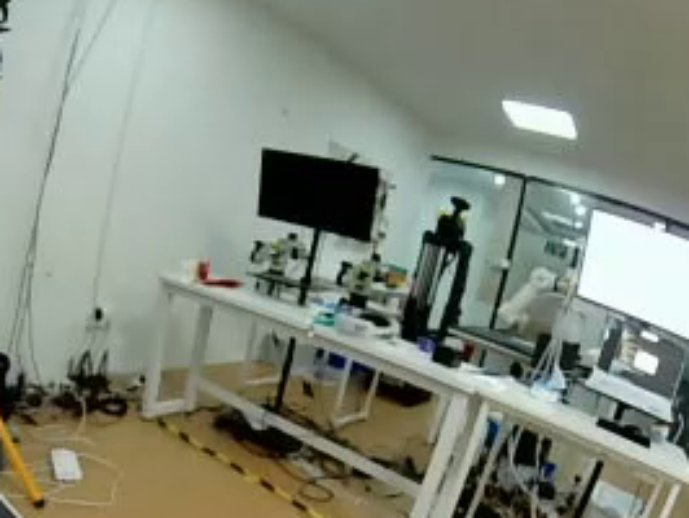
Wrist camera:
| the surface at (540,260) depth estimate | 18.4 feet. |
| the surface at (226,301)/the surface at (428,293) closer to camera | The surface at (226,301). |
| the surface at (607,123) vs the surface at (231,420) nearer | The surface at (231,420). |
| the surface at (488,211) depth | 19.4 feet. |
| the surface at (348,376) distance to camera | 12.3 feet. |
